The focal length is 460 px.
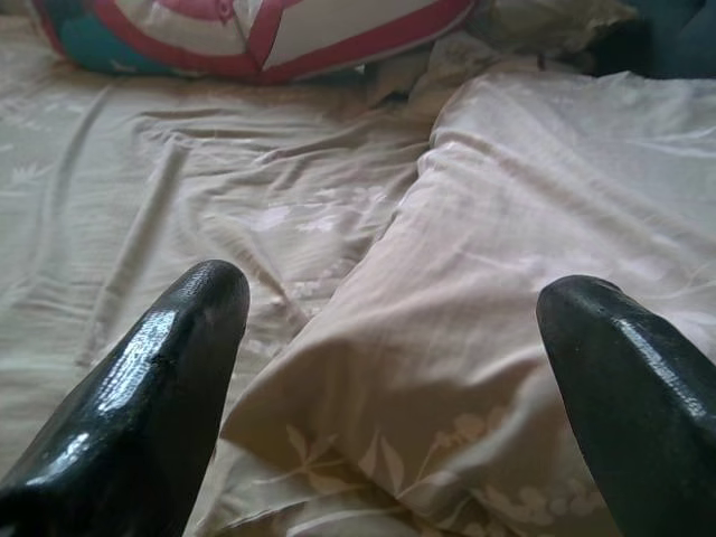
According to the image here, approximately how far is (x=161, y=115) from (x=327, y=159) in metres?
0.317

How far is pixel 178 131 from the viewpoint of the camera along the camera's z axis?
0.716 m

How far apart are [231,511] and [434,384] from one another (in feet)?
0.500

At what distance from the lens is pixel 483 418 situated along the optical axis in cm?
25.2

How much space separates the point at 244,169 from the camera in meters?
0.640

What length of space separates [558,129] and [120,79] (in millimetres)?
817

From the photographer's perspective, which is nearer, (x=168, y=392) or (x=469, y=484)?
(x=168, y=392)

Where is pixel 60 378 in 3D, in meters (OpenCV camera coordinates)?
(-0.240, 0.088, 0.359)

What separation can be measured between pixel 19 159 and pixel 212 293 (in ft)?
2.445

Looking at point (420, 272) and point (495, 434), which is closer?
point (495, 434)

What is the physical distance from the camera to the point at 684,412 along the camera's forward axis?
5.9 centimetres

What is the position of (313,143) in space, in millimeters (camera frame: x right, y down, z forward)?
(-72, -194, 698)

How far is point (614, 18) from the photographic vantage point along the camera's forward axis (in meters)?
0.753

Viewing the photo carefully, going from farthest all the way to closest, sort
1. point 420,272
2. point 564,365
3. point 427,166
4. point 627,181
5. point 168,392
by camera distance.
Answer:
point 427,166, point 627,181, point 420,272, point 564,365, point 168,392

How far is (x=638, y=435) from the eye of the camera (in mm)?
68

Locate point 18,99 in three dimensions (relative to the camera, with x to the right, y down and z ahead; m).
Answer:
(-0.617, -0.307, 0.808)

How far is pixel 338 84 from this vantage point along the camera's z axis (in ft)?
2.823

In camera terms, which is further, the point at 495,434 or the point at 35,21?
the point at 35,21

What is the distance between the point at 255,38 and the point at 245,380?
0.664m

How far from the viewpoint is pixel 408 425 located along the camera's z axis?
270 millimetres

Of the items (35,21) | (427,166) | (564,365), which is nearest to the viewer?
(564,365)

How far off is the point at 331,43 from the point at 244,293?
2.477ft

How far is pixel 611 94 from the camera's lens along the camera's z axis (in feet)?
1.859
